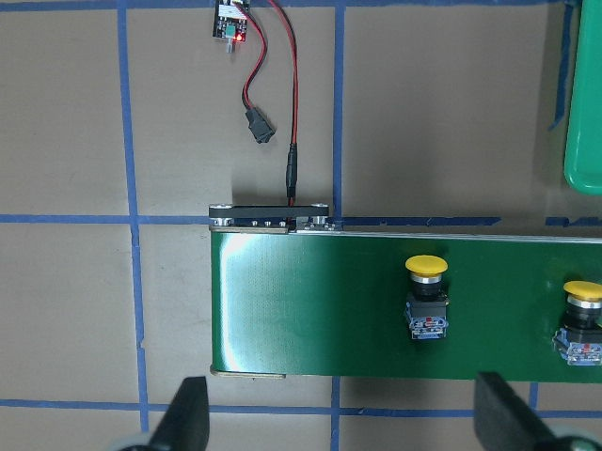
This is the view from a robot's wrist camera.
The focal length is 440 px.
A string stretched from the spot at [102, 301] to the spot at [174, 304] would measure 8.9 cm.
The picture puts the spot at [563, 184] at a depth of 49.1 cm.
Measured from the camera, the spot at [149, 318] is 53.2 cm away.
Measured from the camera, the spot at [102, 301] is 53.1 cm away.
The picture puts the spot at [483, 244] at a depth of 43.2 cm.
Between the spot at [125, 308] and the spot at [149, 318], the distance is 3.1 cm.
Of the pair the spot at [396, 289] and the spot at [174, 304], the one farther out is the spot at [174, 304].
